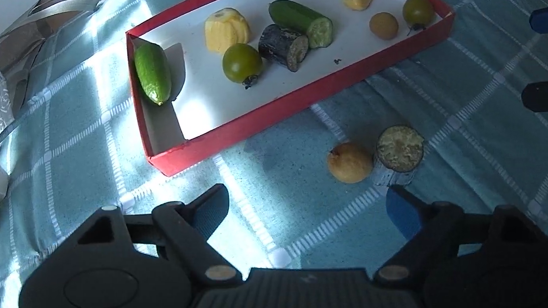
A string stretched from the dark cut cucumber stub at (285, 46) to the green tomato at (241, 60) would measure 3.9 centimetres.
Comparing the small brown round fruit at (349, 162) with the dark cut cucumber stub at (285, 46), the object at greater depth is the dark cut cucumber stub.
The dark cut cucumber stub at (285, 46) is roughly 3.1 centimetres across.
